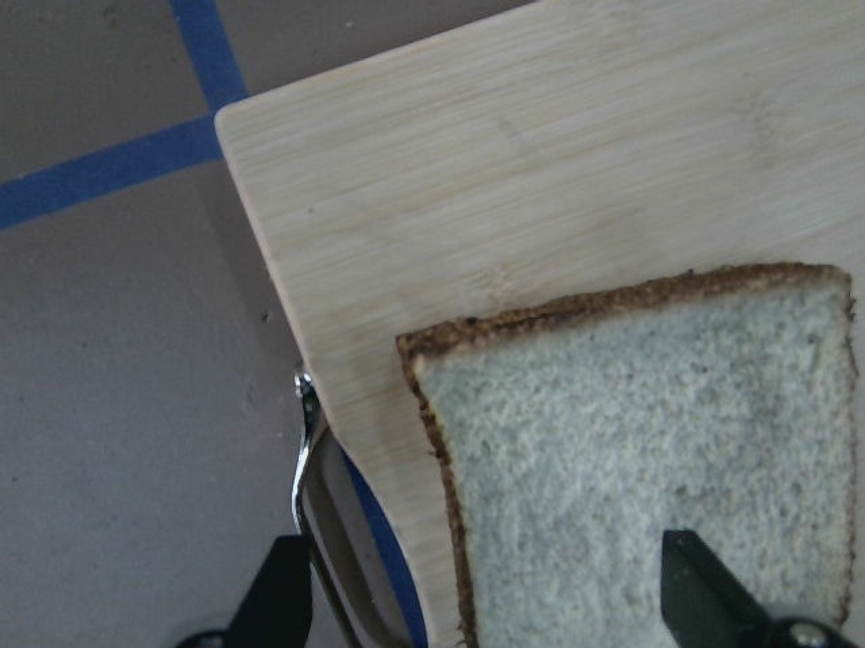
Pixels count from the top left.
Query: Moving the bread at (599,421) which way, right or left, would make it less off-centre in the picture?
1. right 2. left
Result: 2
Query: To move the bread at (599,421) off the picture by the shortest route, should it be slid left or right?
1. left 2. right
Result: 2
